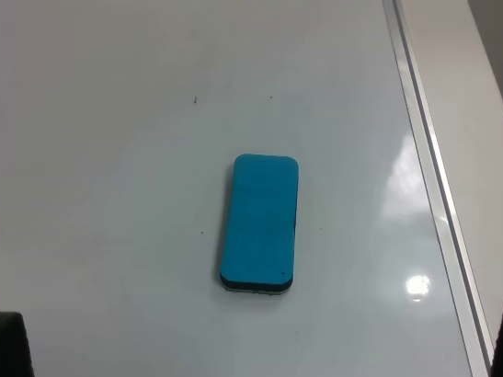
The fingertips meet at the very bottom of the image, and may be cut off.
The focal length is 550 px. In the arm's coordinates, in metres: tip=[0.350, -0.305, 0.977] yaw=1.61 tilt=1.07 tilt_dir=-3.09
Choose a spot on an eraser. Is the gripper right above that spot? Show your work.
Eraser: pixel (259, 222)
Where the gripper would land: below the image
Error right in the image ~ -0.002 m
Error up in the image ~ 0.198 m
Image right, in the arm's axes = (cos(yaw), sin(yaw)) = (cos(1.61), sin(1.61)) = (-0.039, 0.999)
Image up, in the arm's axes = (-sin(yaw), cos(yaw)) = (-0.999, -0.039)
Move = error right * image right + error up * image up = -0.002 * (-0.039, 0.999) + 0.198 * (-0.999, -0.039) = (-0.198, -0.010) m
Goal = tip + move = (0.350, -0.305) + (-0.198, -0.010) = (0.152, -0.315) m
Length of the move = sqrt((-0.198)**2 + (-0.010)**2) = 0.198 m
Lined up (within 0.02 m)? 0.198 >= 0.02, so no
